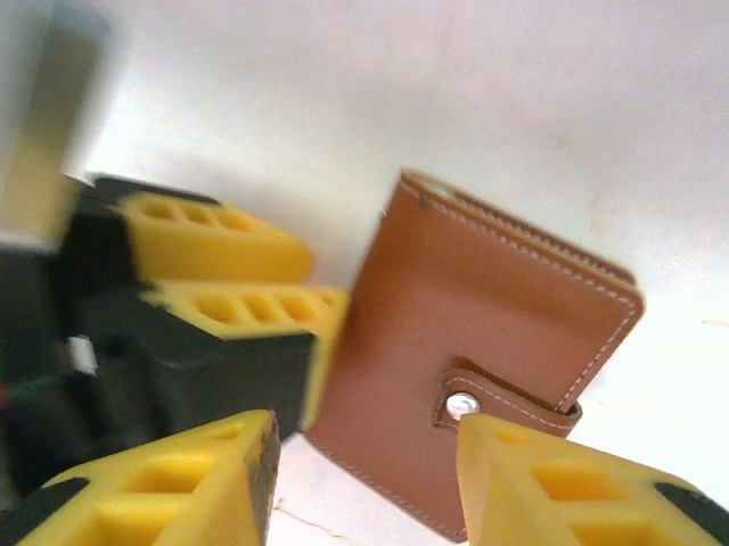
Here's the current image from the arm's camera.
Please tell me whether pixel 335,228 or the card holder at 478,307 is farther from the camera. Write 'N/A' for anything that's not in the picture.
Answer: pixel 335,228
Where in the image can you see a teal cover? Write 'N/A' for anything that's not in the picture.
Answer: N/A
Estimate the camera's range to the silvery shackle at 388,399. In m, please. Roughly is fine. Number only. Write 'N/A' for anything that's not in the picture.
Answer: N/A
